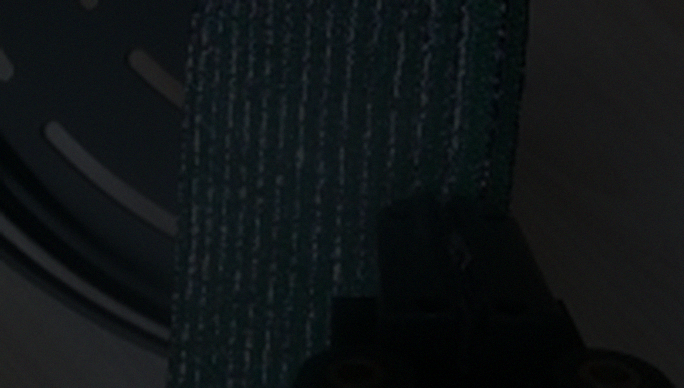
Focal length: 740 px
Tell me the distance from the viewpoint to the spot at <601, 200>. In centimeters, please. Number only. 25.1
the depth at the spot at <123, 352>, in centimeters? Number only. 26.4
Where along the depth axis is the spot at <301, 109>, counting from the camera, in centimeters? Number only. 16.1
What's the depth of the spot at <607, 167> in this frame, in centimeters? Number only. 25.1
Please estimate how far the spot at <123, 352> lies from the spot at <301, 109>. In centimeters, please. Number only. 14.5
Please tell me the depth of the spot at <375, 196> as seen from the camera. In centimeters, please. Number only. 14.4
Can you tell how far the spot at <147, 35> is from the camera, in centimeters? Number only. 26.4
